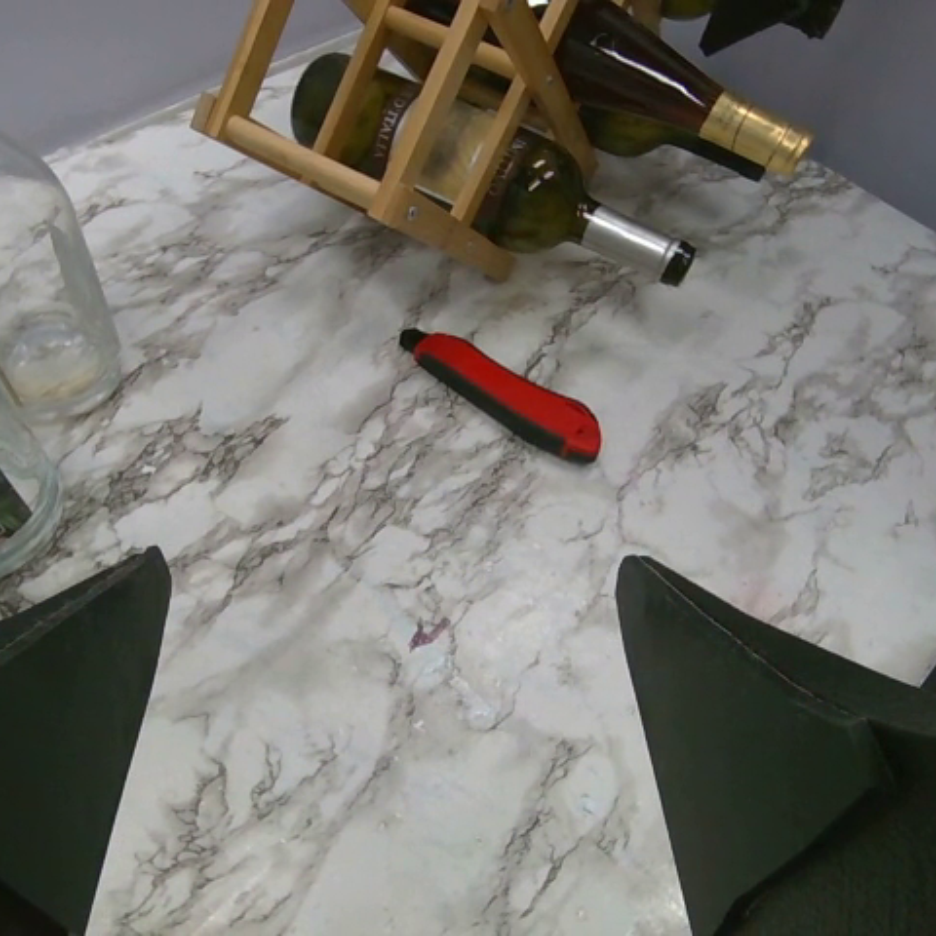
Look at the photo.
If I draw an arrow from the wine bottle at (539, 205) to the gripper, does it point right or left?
Left
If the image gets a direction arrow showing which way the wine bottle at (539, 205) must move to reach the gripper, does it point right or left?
Left
